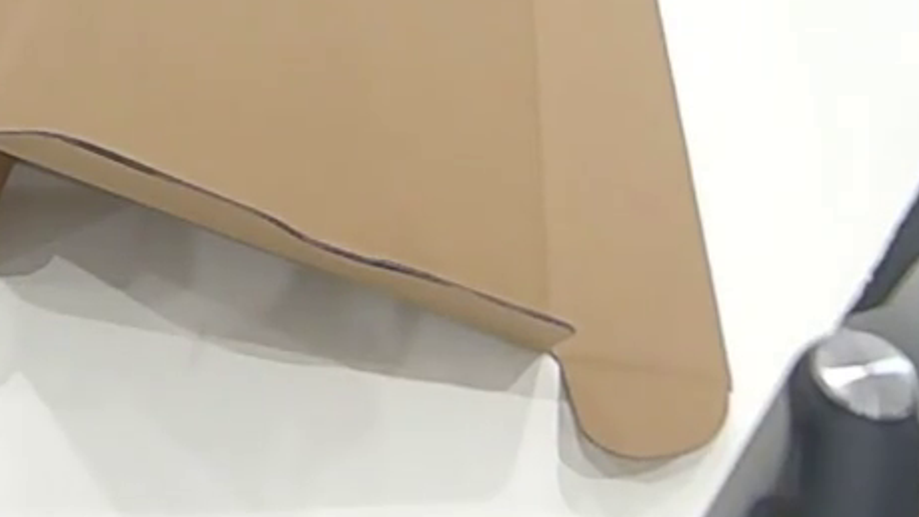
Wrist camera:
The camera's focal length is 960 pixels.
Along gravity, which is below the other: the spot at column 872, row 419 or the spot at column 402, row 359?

The spot at column 402, row 359.

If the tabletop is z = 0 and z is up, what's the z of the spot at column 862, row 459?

21.6 centimetres.

